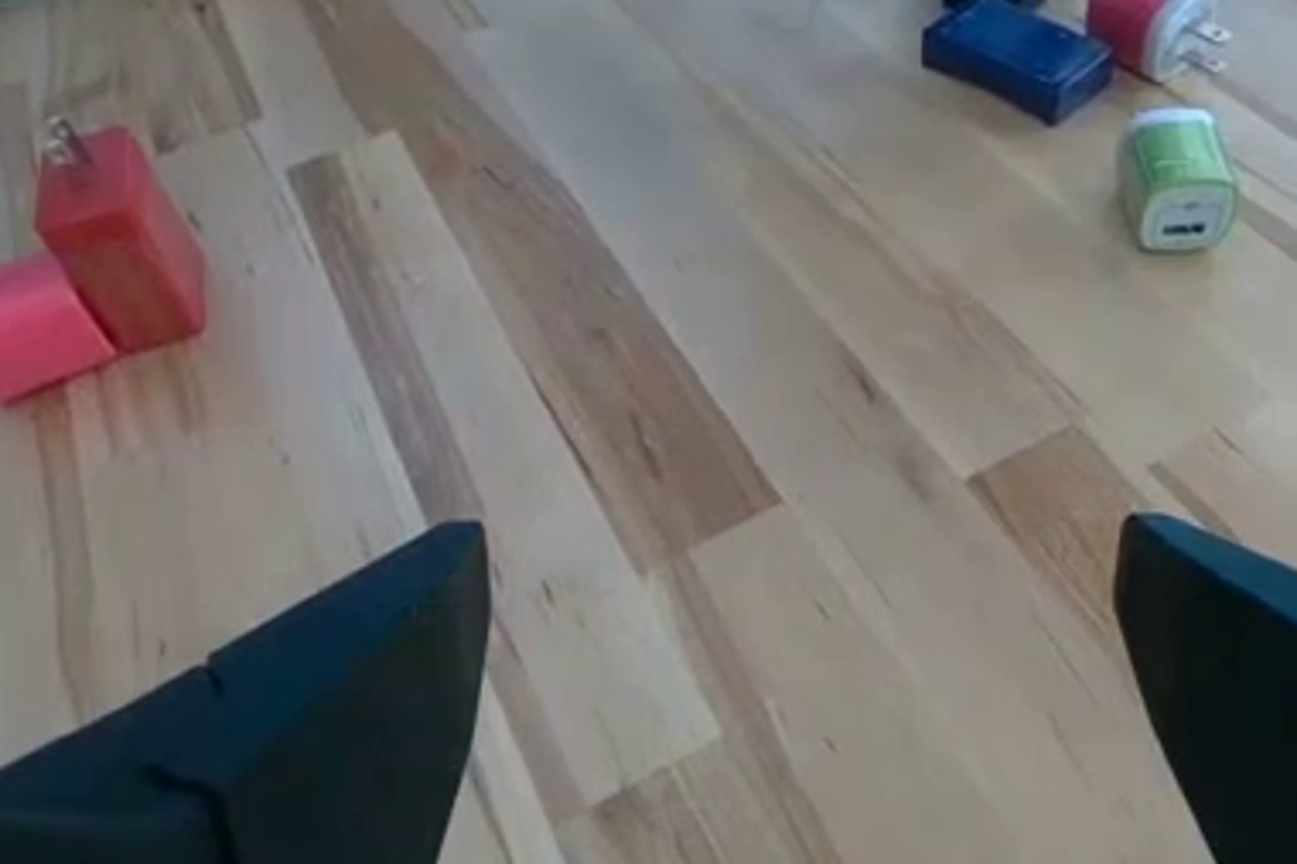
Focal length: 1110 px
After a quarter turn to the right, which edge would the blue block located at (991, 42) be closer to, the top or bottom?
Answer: bottom
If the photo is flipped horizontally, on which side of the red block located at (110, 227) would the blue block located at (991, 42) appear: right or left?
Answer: left
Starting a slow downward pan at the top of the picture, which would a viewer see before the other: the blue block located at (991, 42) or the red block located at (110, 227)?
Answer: the blue block
